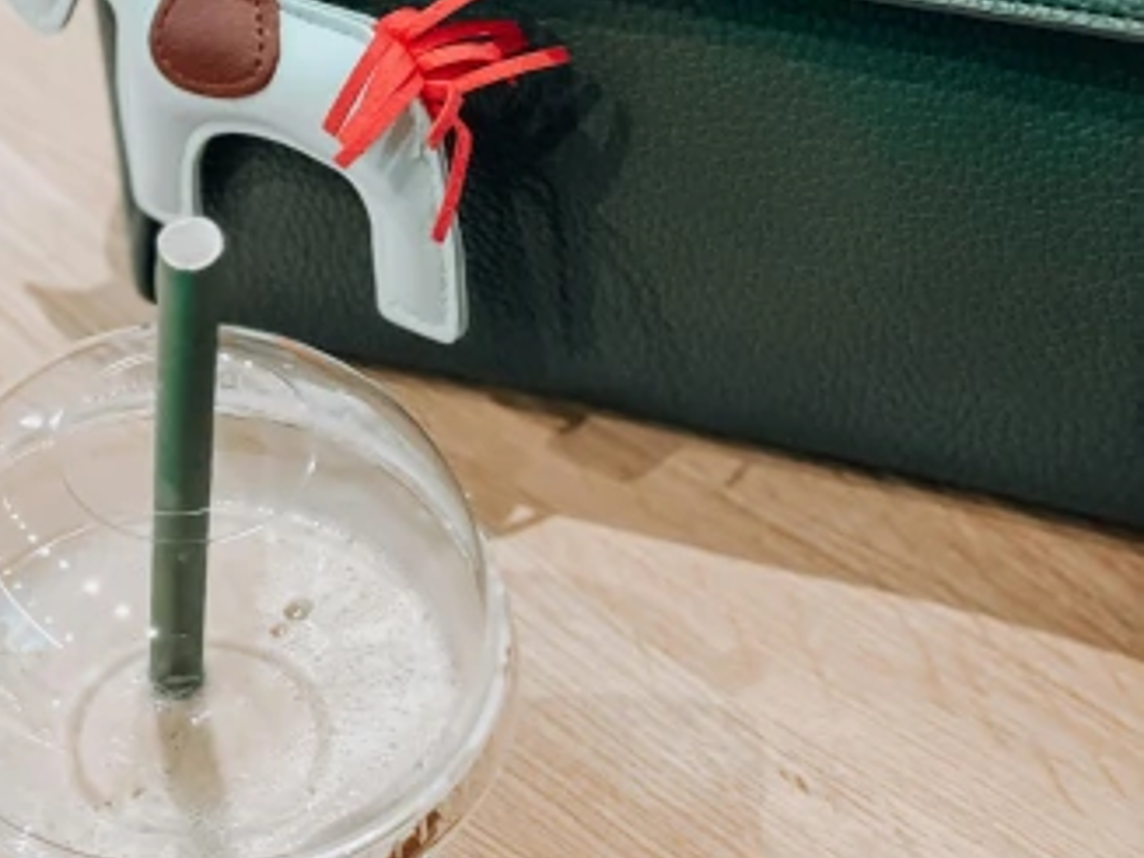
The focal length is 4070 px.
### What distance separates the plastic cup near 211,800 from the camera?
about 24.6 inches

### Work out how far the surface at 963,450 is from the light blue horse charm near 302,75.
about 5.6 inches

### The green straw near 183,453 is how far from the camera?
about 24.6 inches

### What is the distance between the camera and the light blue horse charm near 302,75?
about 29.7 inches

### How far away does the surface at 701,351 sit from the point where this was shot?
about 30.4 inches

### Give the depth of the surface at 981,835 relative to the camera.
about 28.2 inches

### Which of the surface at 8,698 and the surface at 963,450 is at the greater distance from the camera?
the surface at 963,450

